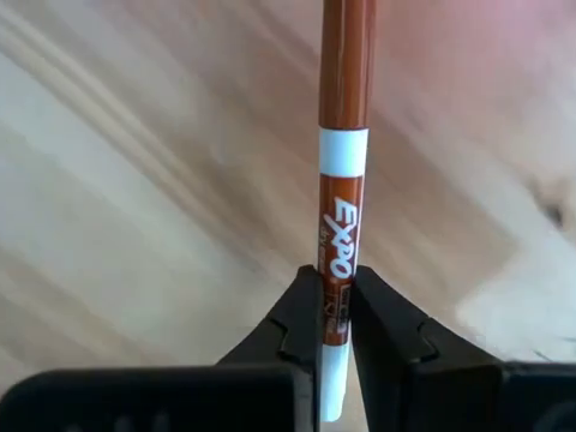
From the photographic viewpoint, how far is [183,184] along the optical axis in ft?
0.394

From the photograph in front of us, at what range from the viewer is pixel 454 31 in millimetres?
106

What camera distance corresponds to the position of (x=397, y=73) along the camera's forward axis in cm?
11.0

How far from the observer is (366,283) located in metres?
0.092

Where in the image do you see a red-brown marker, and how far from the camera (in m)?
[341,143], 0.078 m

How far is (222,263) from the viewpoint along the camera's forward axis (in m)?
0.128

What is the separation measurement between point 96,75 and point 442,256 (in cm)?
11.9

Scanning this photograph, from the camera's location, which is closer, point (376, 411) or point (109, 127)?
point (376, 411)

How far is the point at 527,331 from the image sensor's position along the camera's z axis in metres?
0.137

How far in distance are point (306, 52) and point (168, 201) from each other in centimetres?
6.0

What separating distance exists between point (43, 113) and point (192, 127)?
0.140ft

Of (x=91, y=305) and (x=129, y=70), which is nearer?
(x=129, y=70)

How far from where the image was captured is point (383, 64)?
0.109m

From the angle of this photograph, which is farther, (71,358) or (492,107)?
(71,358)

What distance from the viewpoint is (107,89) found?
0.366 feet

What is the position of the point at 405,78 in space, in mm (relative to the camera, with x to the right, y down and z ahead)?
(34, -39, 110)

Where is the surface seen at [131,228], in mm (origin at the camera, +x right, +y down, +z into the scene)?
(-50, 4, 125)

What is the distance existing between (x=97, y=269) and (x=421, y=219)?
0.350 ft
